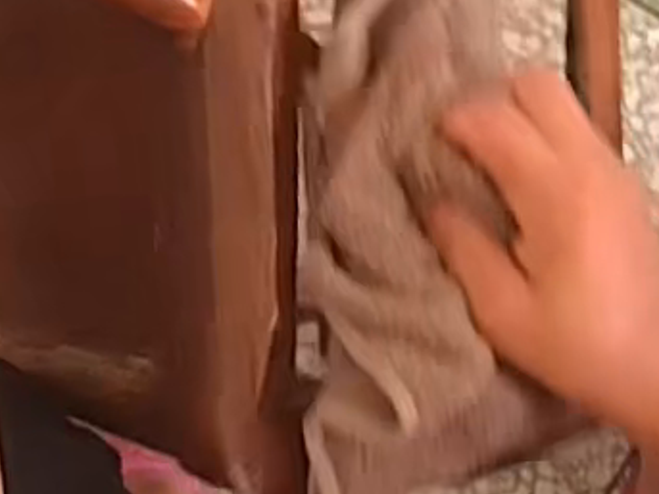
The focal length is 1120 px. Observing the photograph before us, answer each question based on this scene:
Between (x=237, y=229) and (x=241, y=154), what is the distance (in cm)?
2.5

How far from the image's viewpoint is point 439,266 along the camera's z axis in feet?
1.26

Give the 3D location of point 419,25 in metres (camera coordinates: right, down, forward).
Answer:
(0.031, -0.076, 0.384)

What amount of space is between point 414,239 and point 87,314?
0.889 ft

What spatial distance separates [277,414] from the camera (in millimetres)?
383

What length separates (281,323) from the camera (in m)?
0.38

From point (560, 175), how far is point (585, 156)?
1.6 centimetres

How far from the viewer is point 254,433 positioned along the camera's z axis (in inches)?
14.86

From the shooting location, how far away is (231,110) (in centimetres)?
37.6

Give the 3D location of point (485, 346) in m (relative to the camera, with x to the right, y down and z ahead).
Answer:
(0.052, 0.033, 0.368)

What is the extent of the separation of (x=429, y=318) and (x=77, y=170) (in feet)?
0.98

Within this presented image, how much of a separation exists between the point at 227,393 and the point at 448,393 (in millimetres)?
76

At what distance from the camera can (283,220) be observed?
386 mm

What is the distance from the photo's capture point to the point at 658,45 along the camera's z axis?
2.864 ft

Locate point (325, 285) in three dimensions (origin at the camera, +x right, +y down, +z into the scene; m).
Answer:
(-0.001, 0.013, 0.374)

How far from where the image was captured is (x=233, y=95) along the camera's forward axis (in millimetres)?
374

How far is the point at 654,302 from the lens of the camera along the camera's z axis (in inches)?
14.77

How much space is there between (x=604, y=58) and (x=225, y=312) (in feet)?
0.78
